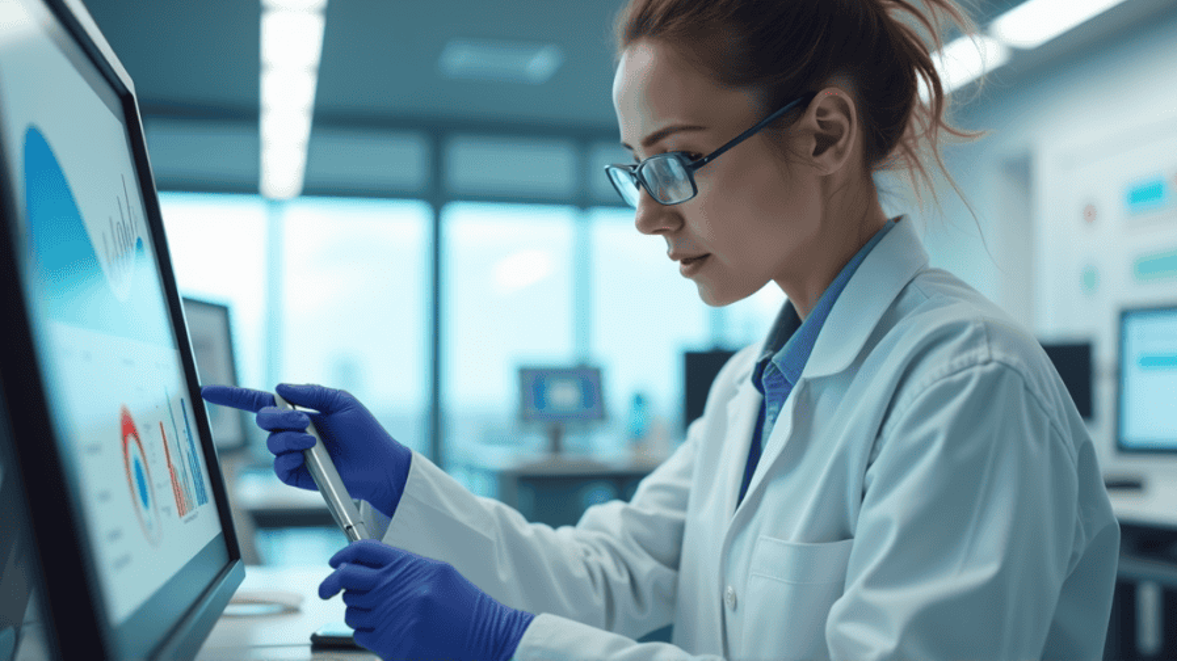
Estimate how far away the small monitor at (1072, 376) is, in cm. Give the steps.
Endpoints: (1045, 342), (1089, 420)
Real size: about 34.9 cm
Size in pixels = sqrt((1089 - 1045)^2 + (420 - 342)^2) = 90 px
Focal length: about 950 px
Depth = focal length * real size / size in pixels = 950 * 34.9 / 90 = 368.4 cm
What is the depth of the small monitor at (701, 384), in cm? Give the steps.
Endpoints: (724, 349), (684, 425)
Real size: about 34.1 cm
Size in pixels = sqrt((724 - 684)^2 + (425 - 349)^2) = 86 px
Depth = focal length * real size / size in pixels = 950 * 34.1 / 86 = 376.7 cm
